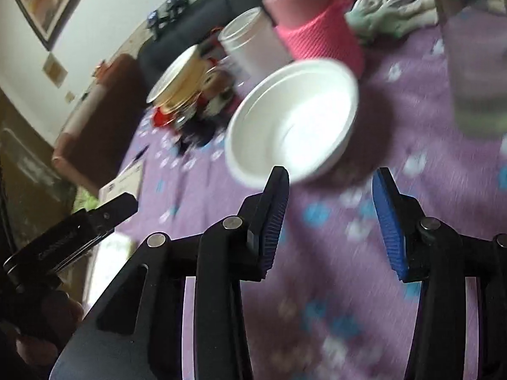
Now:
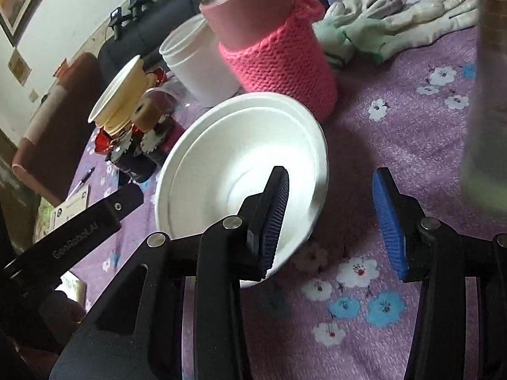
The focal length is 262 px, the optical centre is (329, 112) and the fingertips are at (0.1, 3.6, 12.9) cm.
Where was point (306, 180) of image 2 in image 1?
[342, 119]
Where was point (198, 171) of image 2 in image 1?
[259, 123]
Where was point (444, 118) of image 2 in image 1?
[441, 74]
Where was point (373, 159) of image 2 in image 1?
[391, 104]
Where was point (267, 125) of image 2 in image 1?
[314, 83]
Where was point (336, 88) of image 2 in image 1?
[364, 59]
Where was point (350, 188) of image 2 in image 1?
[375, 124]
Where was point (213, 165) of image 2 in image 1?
[271, 117]
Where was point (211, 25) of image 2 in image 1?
[271, 14]
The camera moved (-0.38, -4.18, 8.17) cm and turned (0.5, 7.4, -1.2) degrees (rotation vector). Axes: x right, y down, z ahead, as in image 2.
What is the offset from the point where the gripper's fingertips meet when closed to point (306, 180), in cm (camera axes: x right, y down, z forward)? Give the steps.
Match in image 1: (342, 119)
Lens distortion: small
Corrected for the turn = (342, 119) rotated by (-0.5, -7.4, 1.2) degrees = (308, 121)
Parallax in y = 121 − 180 = -59 px
Pixels from centre = 121 − 112 = 9 px
Depth = (focal length × move down − pixels from centre × move ahead) / parallax = (262 × (-4.18) − 9 × 8.17) / (-59) = (-1095.16 − 73.53) / (-59) = -1168.69 / (-59) = 19.8 cm
Right of the camera ≈ -1.8 cm
Down from the camera ≈ 5.3 cm
From the fingertips = (right, down, depth) − fingertips = (-1.8, 5.3, 19.8) − (0.1, 3.6, 12.9) = (-1.9, 1.7, 6.9) cm
Would closing now pinch that exact spot? no
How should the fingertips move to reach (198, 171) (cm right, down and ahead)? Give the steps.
Match in image 1: (259, 123)
Lens distortion: too large to triangulate
Estimated depth ≈ 20.9 cm
Right of the camera ≈ -11.7 cm
Down from the camera ≈ 5.2 cm
From the fingertips = (right, down, depth) − fingertips = (-11.7, 5.2, 20.9) − (0.1, 3.6, 12.9) = (-11.8, 1.6, 8.0) cm
Would closing now pinch that exact spot? no
